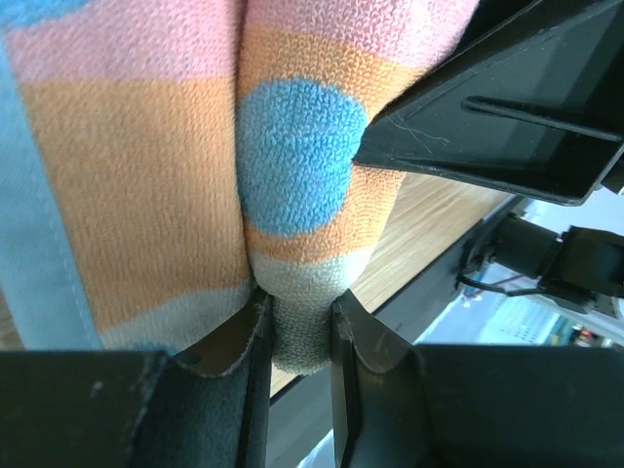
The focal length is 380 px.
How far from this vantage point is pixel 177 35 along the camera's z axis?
0.085 meters

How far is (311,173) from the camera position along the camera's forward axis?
0.341ft

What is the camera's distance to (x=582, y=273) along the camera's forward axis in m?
0.393

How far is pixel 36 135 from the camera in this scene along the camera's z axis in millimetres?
82

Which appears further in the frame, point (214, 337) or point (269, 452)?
point (269, 452)

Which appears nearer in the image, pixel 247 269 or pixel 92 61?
pixel 92 61

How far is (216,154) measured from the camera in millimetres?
102

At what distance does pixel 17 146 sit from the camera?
81 millimetres

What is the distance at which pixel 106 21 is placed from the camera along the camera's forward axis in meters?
0.078

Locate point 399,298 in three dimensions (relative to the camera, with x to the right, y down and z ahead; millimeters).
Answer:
(73, 53, 322)

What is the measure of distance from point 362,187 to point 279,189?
0.090 ft

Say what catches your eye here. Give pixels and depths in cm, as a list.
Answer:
- roll (296, 321): 12.6 cm

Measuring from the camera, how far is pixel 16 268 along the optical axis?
0.093 m

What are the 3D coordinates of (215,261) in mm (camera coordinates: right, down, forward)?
(-29, 8, 116)

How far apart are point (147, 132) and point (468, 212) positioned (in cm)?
34.2

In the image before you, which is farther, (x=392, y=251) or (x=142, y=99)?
(x=392, y=251)

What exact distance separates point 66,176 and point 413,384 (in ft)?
0.290
